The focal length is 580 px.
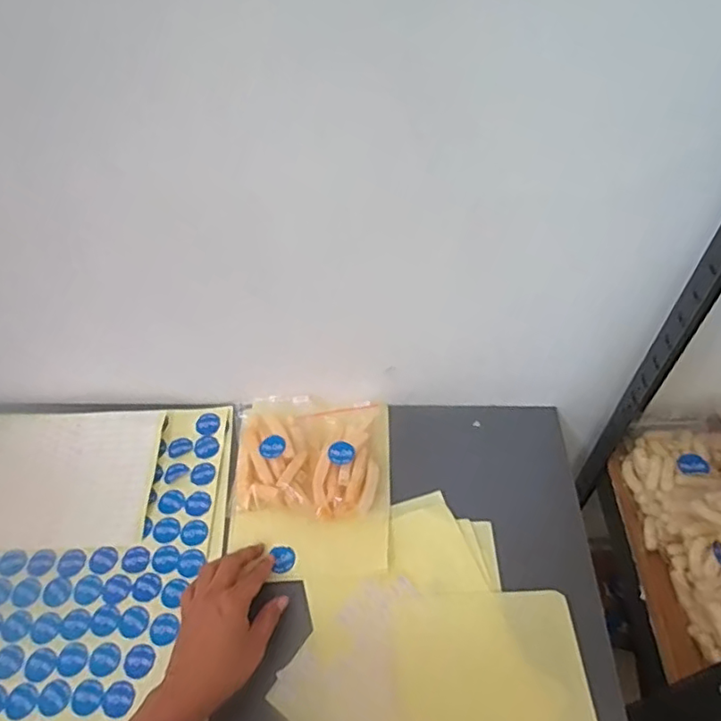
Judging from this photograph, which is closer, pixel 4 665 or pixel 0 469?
pixel 4 665

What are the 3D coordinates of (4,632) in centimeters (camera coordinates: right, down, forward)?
(-33.2, 25.5, 52.3)

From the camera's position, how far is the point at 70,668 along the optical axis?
50.5 cm

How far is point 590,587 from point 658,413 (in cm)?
21.0

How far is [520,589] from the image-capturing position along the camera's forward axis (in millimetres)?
538

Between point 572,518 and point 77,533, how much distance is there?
500mm

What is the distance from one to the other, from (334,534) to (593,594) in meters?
0.247

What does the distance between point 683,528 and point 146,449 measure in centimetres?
55.1

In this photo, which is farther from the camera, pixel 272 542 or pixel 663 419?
pixel 663 419

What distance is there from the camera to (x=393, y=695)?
49.1 centimetres

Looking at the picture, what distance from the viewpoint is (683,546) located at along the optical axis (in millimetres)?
550

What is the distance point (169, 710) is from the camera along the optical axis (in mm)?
423

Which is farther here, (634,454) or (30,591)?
(634,454)

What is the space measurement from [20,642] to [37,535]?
4.05 inches

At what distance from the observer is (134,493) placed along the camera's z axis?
1.960ft

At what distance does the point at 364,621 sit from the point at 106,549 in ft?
0.877

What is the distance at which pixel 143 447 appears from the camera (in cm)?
63.0

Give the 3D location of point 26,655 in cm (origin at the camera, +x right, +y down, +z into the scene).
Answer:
(-30.3, 26.8, 50.9)

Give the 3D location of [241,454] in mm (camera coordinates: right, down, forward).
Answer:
(-128, 102, 613)

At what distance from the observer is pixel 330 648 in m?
0.513

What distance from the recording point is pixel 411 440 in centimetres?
64.0
